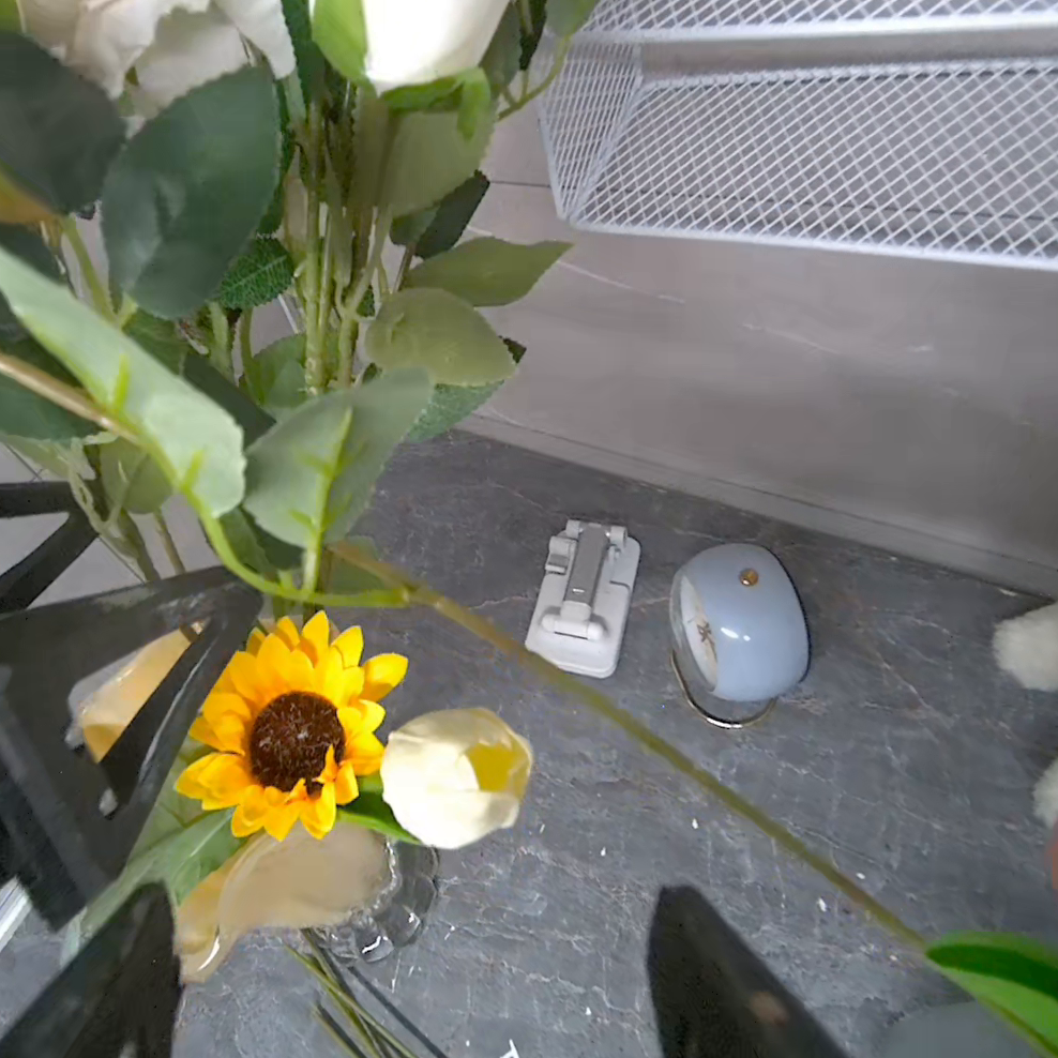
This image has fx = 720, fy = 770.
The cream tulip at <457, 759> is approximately 1.6 in in width.
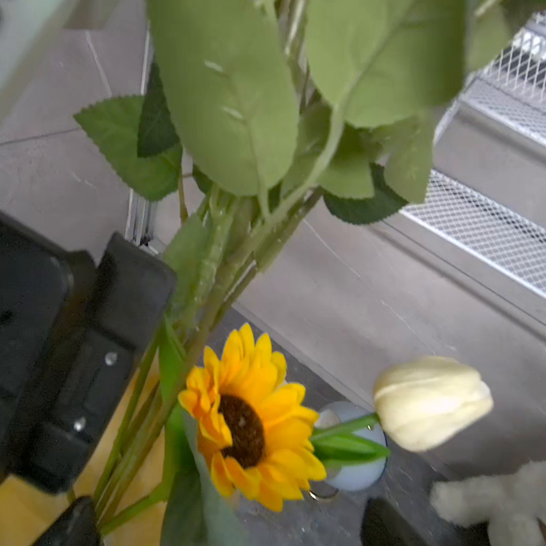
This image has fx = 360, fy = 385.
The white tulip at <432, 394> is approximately 1.8 in in width.
